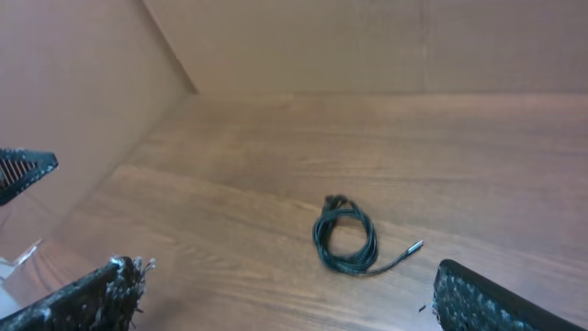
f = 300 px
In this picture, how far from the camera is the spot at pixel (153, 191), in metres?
0.821 m

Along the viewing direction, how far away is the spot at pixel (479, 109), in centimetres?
63.4 cm

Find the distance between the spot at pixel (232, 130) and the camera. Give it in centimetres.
90.2 cm

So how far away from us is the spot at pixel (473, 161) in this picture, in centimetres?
55.1 cm

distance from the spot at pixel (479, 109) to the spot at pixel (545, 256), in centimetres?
33.5 cm

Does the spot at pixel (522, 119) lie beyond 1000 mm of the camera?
nope

